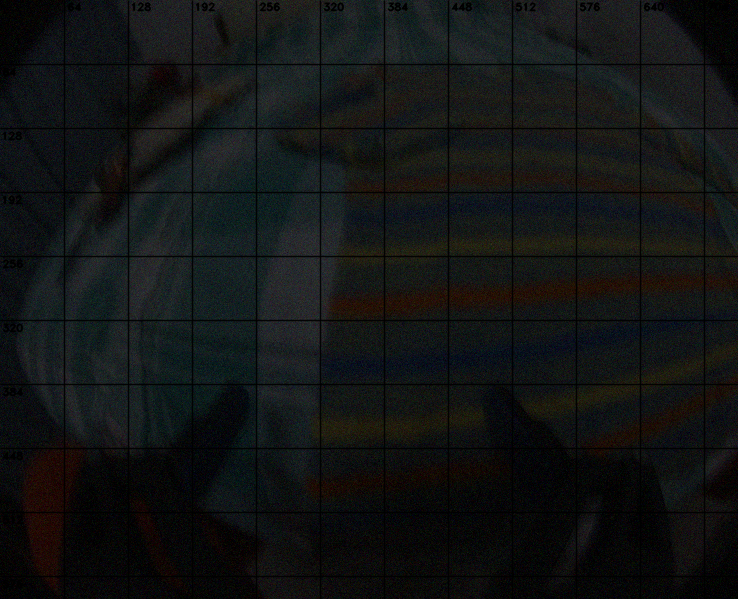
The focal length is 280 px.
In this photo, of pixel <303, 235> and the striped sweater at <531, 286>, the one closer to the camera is the striped sweater at <531, 286>.
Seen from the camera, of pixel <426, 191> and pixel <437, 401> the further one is pixel <426, 191>.
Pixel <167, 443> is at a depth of 63 millimetres.
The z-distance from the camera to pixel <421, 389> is 112 millimetres.
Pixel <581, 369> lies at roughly 95 millimetres from the camera.
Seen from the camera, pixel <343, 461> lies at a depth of 107 millimetres.
